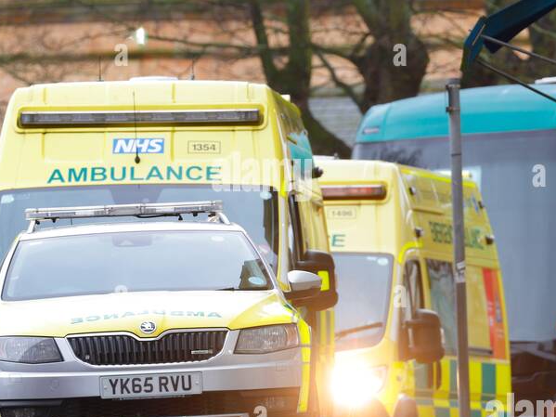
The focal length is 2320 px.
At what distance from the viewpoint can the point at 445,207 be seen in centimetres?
2231

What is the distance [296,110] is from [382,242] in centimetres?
200

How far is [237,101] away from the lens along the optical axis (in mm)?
16831

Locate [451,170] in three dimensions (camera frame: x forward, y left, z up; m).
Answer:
(21.47, -1.60, 0.35)

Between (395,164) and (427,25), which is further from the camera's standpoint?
(427,25)

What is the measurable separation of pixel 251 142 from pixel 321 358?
166 centimetres

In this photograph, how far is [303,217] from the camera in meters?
17.2

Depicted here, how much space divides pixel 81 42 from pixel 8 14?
1342 millimetres

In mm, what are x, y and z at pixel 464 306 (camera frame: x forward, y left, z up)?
(18726, -1504, -786)

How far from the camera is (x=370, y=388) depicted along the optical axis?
18.6 meters

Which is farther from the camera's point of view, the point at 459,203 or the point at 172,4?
the point at 172,4

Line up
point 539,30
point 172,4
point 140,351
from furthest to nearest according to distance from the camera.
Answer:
point 172,4, point 539,30, point 140,351

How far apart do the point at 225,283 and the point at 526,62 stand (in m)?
14.1

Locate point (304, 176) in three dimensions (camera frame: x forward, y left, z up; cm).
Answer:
(1785, -21, 24)

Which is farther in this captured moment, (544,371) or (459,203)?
(544,371)

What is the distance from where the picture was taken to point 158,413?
44.9 ft

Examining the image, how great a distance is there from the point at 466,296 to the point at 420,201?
6.12 ft

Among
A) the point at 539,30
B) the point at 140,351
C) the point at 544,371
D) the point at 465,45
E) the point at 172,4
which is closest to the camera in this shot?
the point at 140,351

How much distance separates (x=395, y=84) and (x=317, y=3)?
10164 millimetres

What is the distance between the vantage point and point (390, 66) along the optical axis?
28301 millimetres

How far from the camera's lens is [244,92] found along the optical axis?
1686 cm

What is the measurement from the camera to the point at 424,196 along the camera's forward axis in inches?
849

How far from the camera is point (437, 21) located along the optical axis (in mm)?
39005
